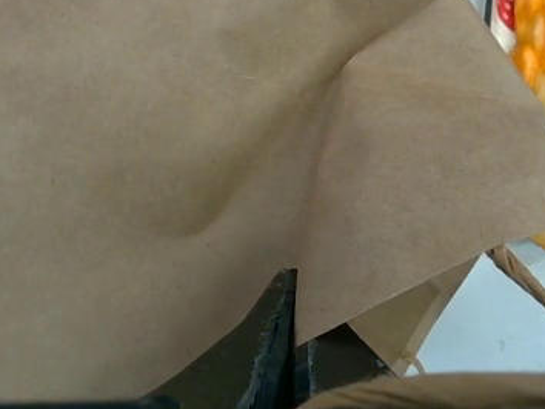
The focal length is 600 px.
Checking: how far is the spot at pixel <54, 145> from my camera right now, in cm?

25 cm

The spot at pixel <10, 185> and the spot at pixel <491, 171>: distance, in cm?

20 cm

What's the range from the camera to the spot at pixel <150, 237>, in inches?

10 in

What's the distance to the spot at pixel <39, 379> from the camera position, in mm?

253 mm

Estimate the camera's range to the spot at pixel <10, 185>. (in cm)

26 cm

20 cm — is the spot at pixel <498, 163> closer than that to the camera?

yes

